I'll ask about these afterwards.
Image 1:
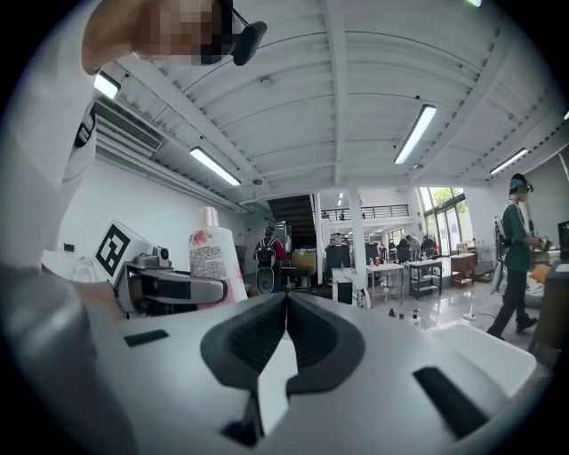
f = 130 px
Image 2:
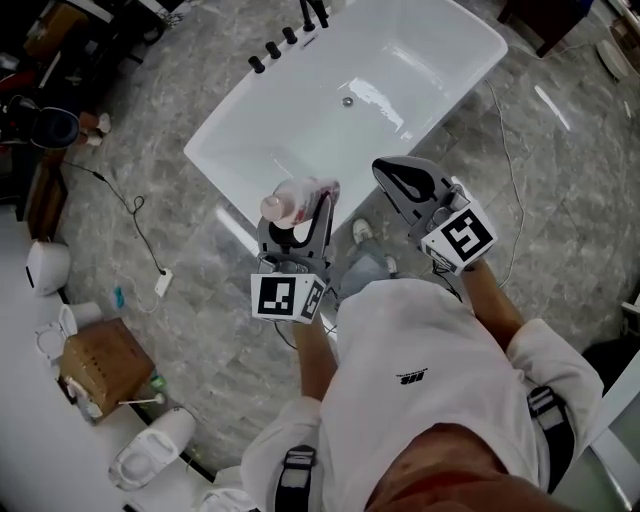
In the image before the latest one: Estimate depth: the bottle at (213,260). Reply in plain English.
In camera coordinates, the bottle at (213,260) has a depth of 0.5 ft.
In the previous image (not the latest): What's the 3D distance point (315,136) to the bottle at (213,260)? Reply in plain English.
In the real scene, point (315,136) and the bottle at (213,260) are separated by 7.8 ft, point to point.
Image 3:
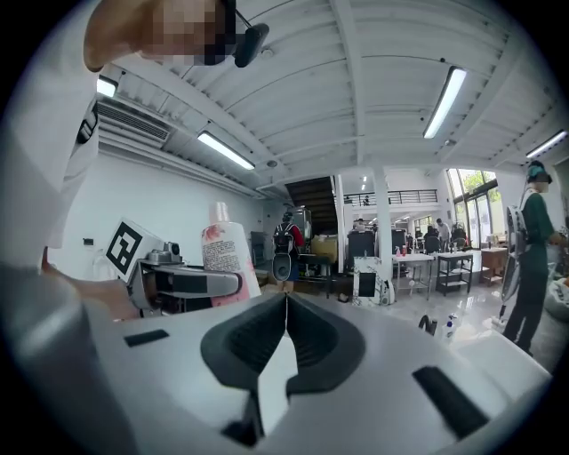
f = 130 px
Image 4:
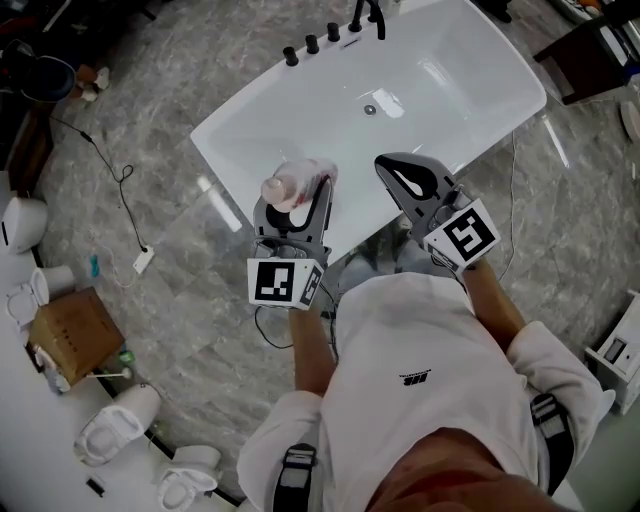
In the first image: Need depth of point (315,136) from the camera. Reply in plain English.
From the lens, point (315,136) is about 6.2 ft away.
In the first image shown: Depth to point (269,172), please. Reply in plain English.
The camera is separated from point (269,172) by 8.3 ft.
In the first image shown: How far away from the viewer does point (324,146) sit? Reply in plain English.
Point (324,146) appears at a camera distance of 6.9 ft.
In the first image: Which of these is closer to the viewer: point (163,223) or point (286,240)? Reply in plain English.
Between point (163,223) and point (286,240), the one that comes first in depth is point (163,223).
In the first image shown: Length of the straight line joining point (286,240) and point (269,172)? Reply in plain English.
Taking depth into account, point (286,240) and point (269,172) are 6.0 ft apart.
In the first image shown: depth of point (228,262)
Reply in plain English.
The distance between the camera and point (228,262) comes out to 0.5 ft.
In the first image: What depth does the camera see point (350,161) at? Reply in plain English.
From the lens, point (350,161) is about 8.0 ft away.
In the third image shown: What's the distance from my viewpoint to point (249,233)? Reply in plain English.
Looking through the camera, point (249,233) is about 14.5 ft away.
